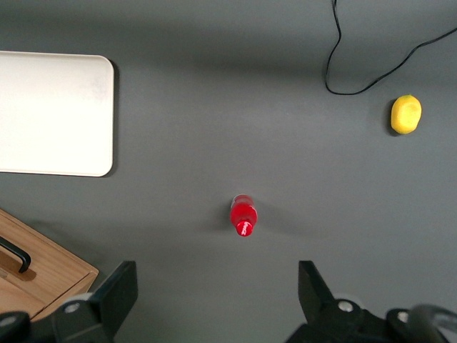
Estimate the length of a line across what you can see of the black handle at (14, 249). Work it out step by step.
True size ≈ 6.7 cm
Edges: (7, 240), (27, 268)
Size in pixels = sqrt((27 - 7)^2 + (268 - 240)^2) = 34 px
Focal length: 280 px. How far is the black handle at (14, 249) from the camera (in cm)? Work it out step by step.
Distance = focal length * true size / size in pixels = 280 * 6.7 / 34 = 55.2 cm
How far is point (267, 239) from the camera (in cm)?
64.3
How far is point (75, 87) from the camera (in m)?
0.615
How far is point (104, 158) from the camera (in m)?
0.628
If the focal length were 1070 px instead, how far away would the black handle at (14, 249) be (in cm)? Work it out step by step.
Distance = focal length * true size / size in pixels = 1070 * 6.7 / 34 = 210.9 cm
